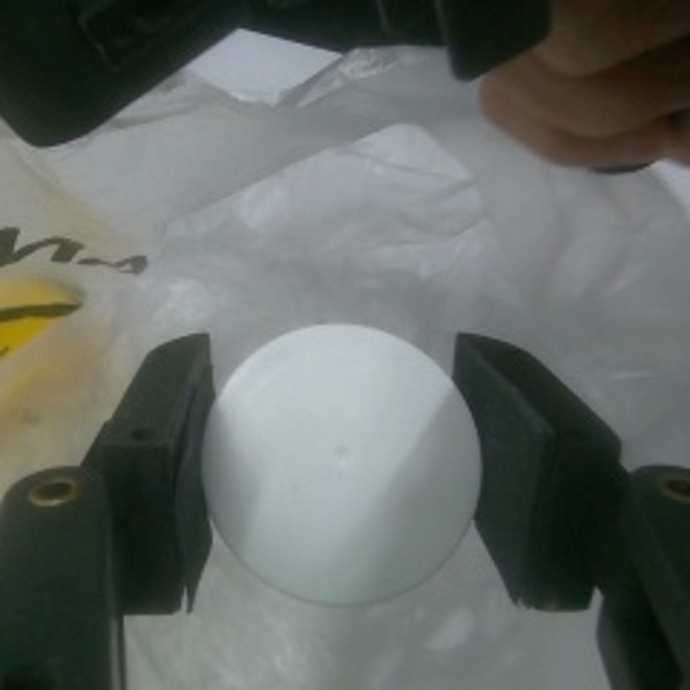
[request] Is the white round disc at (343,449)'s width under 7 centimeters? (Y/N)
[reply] Y
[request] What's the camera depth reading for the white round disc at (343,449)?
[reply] 7.9 centimeters
